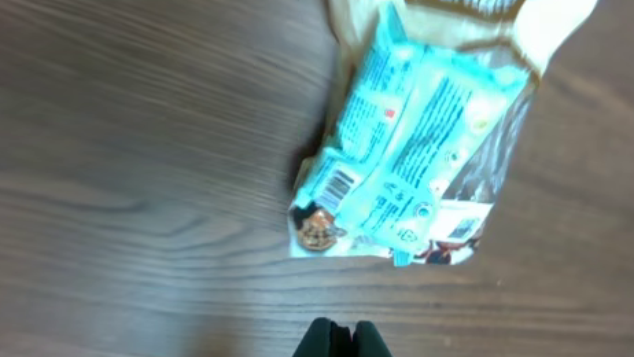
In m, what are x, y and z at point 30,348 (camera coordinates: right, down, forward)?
(-0.197, 0.117, 0.316)

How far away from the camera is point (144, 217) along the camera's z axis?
292 mm

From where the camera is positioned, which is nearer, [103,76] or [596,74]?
[103,76]

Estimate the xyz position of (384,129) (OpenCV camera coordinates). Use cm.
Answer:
(3.7, -2.6, 24.0)

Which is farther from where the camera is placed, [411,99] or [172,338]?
[172,338]

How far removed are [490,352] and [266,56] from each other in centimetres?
29.3

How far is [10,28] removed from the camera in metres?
0.248

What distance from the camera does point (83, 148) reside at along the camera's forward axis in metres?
0.273

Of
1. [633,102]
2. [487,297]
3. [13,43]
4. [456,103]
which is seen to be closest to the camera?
[456,103]

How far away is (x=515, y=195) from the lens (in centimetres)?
31.4

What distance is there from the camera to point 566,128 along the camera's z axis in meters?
0.300

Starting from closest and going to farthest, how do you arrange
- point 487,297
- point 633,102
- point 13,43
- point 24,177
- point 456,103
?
1. point 456,103
2. point 13,43
3. point 24,177
4. point 633,102
5. point 487,297

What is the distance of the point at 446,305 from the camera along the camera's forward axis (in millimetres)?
340

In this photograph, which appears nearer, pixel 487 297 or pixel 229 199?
pixel 229 199

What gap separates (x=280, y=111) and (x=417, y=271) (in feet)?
0.507

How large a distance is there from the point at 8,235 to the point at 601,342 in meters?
0.461

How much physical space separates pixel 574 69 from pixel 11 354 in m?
0.429

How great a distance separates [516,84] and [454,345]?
0.229 m

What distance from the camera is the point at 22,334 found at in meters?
0.311

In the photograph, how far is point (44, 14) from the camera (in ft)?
0.812

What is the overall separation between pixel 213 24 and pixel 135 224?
0.135 m

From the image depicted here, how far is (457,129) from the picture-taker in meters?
0.220

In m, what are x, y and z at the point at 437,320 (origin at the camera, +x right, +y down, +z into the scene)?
(0.095, 0.112, 0.344)
